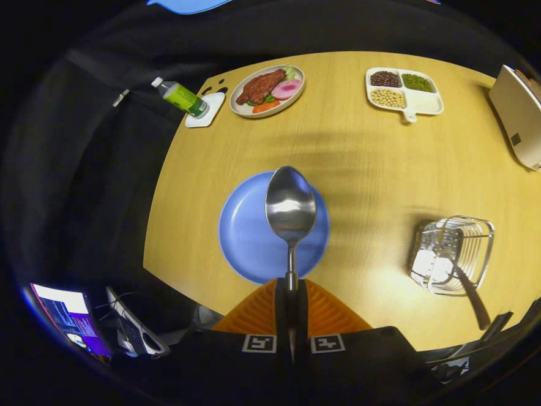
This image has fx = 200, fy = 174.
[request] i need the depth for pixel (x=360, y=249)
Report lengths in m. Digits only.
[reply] 0.27
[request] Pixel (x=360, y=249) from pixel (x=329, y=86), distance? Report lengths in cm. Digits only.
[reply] 41
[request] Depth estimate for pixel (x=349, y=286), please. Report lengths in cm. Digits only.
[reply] 26
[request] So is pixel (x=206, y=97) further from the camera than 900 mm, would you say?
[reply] No.
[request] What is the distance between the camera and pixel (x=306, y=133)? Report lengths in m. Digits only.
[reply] 0.37
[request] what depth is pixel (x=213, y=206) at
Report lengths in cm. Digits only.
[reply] 43
